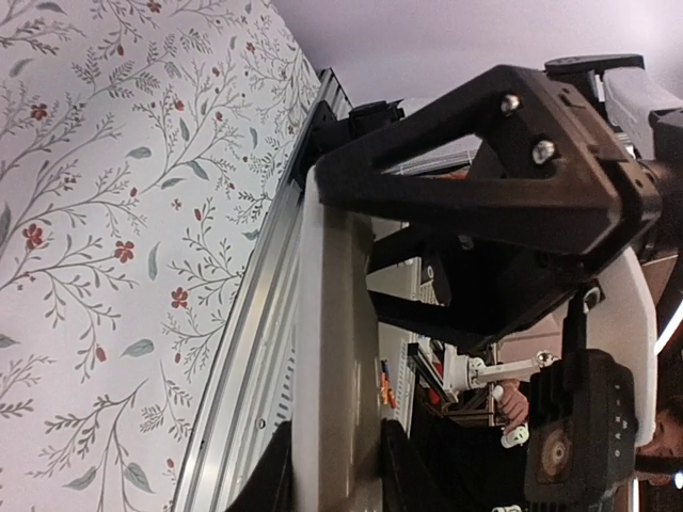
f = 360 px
The z-distance from the camera to the spot at pixel 390,298 is 15 centimeters.
In camera coordinates, the spot at pixel 180,137 has a depth of 31 centimeters.
Comparing the spot at pixel 565,271 and the spot at pixel 621,474, the smaller distance from the camera belongs to the spot at pixel 621,474.
In this image, the depth of the spot at pixel 431,307 is roughly 15 centimeters.
Weighing the spot at pixel 172,292 against the spot at pixel 362,408 for camera distance, the nearer is the spot at pixel 362,408.
